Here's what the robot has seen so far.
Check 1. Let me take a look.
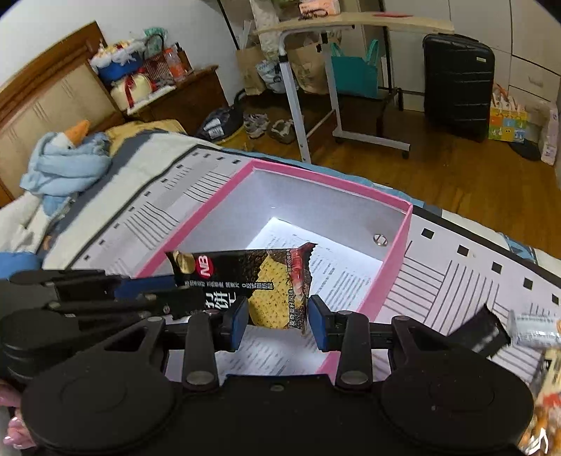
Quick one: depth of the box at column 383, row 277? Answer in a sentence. The distance from the camera to the box at column 383, row 277 is 7.8 inches.
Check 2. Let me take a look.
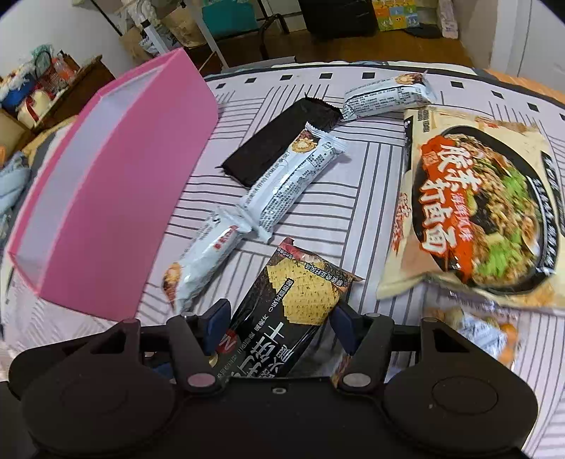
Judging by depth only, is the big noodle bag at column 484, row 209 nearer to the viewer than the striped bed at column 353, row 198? yep
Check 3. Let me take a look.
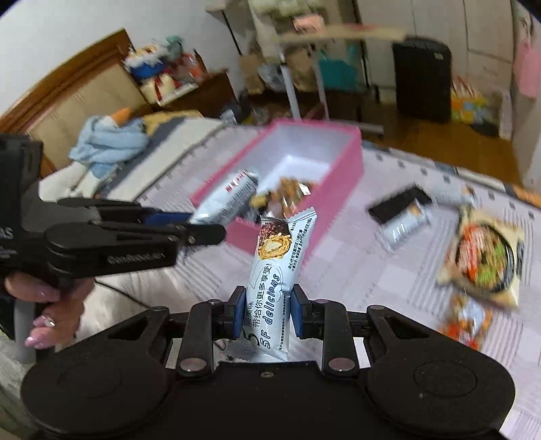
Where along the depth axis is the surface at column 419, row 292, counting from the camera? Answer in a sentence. Measured from the camera, the surface at column 419, row 292 is 12.4 inches away.
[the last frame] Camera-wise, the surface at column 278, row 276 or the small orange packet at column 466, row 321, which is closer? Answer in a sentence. Between the surface at column 278, row 276 and the small orange packet at column 466, row 321, the one closer to the camera is the surface at column 278, row 276.
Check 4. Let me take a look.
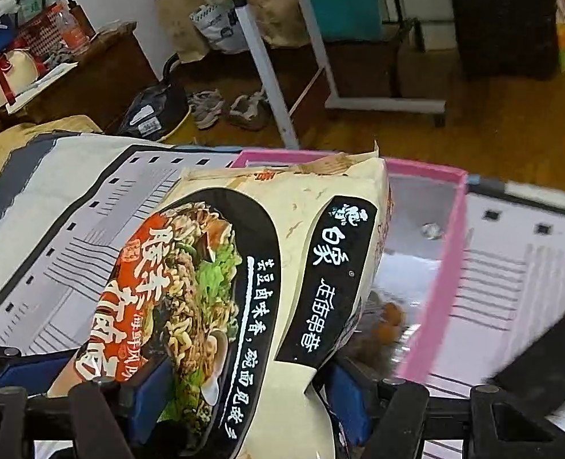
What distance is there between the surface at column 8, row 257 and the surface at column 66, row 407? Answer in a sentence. The surface at column 8, row 257 and the surface at column 66, row 407 are 26.9 inches apart.
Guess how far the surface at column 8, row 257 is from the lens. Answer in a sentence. The distance from the camera to the surface at column 8, row 257 is 24.3 inches.
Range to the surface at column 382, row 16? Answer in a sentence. From the look of it, the surface at column 382, row 16 is 54.5 inches from the camera.
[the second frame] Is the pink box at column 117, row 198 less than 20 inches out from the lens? yep
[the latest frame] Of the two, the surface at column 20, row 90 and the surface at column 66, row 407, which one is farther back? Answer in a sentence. Of the surface at column 20, row 90 and the surface at column 66, row 407, the camera is farther from the surface at column 20, row 90.
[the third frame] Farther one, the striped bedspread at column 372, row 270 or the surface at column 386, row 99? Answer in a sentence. Depth comparison of the striped bedspread at column 372, row 270 and the surface at column 386, row 99: the farther is the surface at column 386, row 99.
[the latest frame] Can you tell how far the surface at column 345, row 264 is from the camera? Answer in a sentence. The surface at column 345, row 264 sits 5.4 inches from the camera.
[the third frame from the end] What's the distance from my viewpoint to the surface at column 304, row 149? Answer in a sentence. Along the camera's viewing axis, the surface at column 304, row 149 is 7.9 inches out.
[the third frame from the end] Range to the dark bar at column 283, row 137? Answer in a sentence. The dark bar at column 283, row 137 sits 9.1 inches from the camera.
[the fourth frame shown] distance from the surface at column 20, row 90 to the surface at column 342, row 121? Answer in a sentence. The estimated distance from the surface at column 342, row 121 to the surface at column 20, row 90 is 38.7 inches.
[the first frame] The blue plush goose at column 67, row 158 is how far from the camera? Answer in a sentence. The blue plush goose at column 67, row 158 appears at a camera distance of 24.5 inches.
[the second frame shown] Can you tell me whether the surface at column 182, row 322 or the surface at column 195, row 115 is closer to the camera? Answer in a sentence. Out of the surface at column 182, row 322 and the surface at column 195, row 115, closest to the camera is the surface at column 182, row 322.
